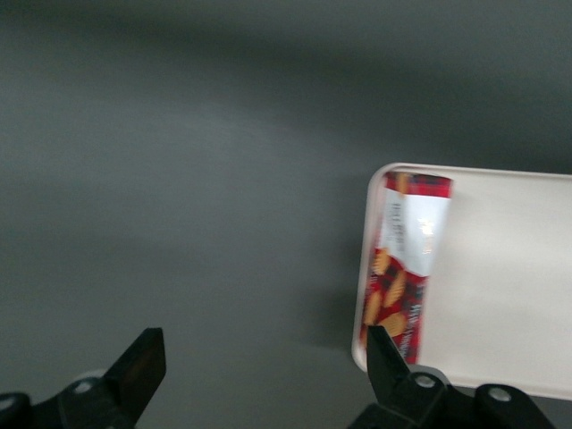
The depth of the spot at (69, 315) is 476mm.
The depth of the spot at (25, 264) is 472mm.
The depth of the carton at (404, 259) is 368mm.
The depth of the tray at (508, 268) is 403mm.
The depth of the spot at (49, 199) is 456mm.
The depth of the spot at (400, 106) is 396mm.
